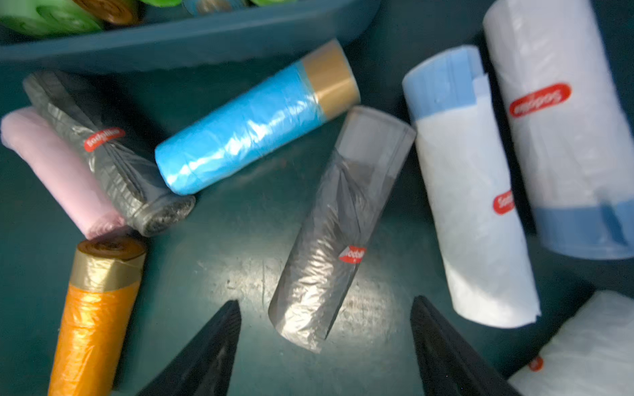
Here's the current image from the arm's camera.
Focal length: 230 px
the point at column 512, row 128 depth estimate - 141 millimetres
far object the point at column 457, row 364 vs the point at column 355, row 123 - the point at column 355, row 123
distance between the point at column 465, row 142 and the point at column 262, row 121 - 125 millimetres
